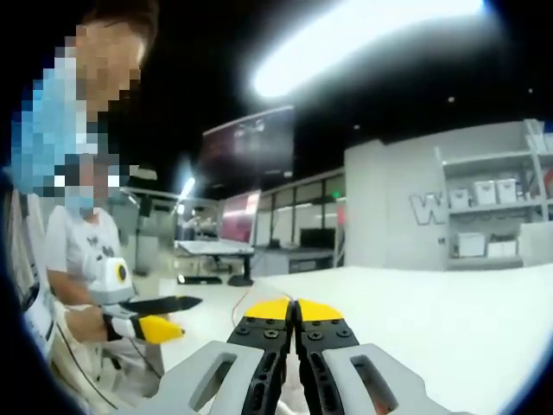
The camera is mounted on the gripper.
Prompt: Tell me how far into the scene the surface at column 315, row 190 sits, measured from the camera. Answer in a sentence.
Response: Relative to the camera, the surface at column 315, row 190 sits at a depth of 438 cm.

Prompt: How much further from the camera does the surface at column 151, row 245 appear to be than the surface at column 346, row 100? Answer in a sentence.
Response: Depth-wise, the surface at column 151, row 245 exceeds the surface at column 346, row 100 by 70 cm.

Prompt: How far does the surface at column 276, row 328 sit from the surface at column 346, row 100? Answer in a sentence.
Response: The distance separating the surface at column 346, row 100 and the surface at column 276, row 328 is roughly 277 cm.

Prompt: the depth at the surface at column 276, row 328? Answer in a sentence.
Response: From the look of it, the surface at column 276, row 328 is 7 cm from the camera.

